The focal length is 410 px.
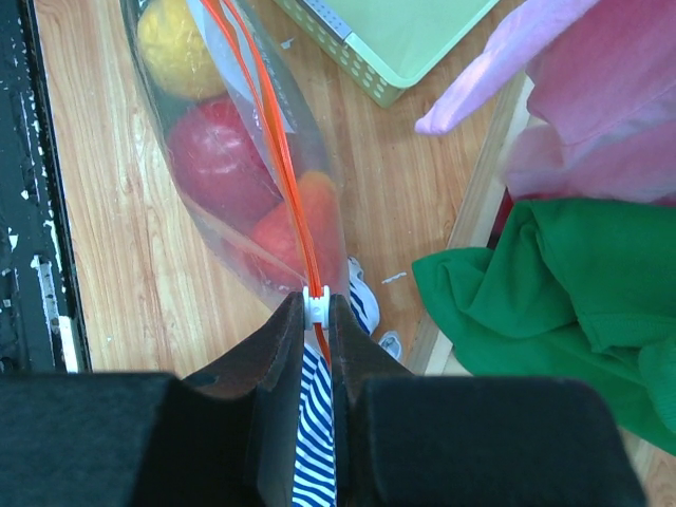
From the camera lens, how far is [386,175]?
41.2cm

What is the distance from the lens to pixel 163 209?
1.269 ft

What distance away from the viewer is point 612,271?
265mm

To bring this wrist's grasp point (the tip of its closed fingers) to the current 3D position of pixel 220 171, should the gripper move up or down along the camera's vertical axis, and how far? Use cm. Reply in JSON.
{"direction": "up", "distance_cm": 5.9}

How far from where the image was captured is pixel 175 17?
19.5 cm

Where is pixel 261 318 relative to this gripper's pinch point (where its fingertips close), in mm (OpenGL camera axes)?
(-64, -46, -246)

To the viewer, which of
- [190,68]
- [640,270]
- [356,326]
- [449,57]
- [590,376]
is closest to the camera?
[356,326]

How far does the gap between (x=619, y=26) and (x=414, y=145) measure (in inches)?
10.20

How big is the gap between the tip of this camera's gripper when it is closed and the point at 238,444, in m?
0.10

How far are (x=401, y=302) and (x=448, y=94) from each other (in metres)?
0.24

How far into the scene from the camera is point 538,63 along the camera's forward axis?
20.7 centimetres

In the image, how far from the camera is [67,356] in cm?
37.4

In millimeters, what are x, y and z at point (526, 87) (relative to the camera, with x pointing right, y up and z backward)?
(175, 149, -372)

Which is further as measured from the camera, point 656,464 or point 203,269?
point 656,464

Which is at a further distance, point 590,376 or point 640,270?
point 590,376

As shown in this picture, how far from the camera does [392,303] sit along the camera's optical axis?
41.0 cm

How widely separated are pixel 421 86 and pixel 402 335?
254 mm

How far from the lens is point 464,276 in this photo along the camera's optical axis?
344 mm

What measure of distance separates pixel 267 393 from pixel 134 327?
366 mm

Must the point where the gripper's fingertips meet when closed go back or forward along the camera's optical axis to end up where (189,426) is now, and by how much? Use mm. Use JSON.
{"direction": "back", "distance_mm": 111}

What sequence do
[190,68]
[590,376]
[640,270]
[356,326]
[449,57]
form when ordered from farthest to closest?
[449,57] > [590,376] > [640,270] > [190,68] > [356,326]

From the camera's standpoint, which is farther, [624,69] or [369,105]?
[369,105]

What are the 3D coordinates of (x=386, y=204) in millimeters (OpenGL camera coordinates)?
(51, 46, -411)

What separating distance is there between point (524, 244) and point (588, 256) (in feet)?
0.23

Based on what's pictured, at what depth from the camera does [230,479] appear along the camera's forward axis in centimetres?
5.3

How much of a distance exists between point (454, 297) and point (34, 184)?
393mm

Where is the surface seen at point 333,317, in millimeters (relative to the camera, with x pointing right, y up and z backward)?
(0, -19, -118)
